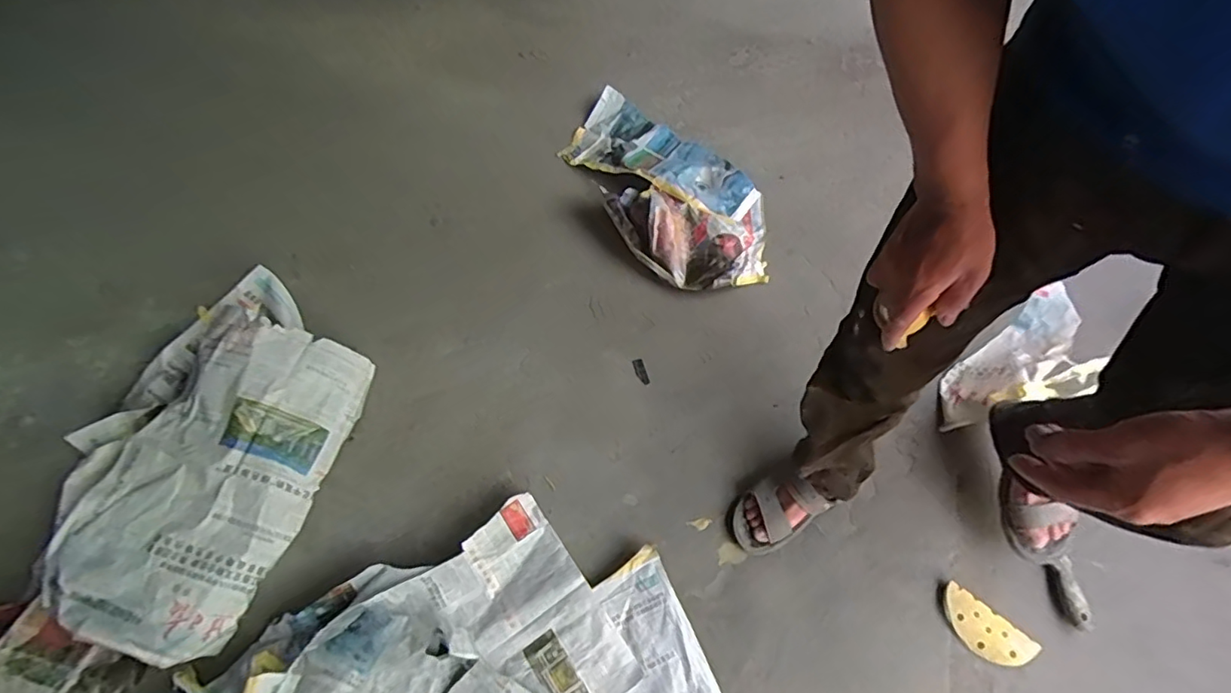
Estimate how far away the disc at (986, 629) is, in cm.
85.6
